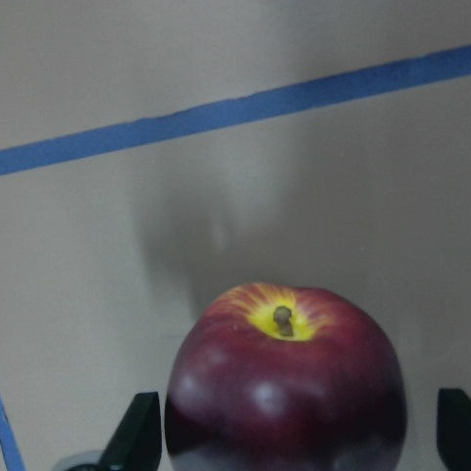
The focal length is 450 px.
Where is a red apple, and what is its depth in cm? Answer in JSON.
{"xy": [285, 383], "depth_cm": 12.6}
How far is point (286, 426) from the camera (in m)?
0.124
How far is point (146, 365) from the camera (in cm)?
19.8
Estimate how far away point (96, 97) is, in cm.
17.4
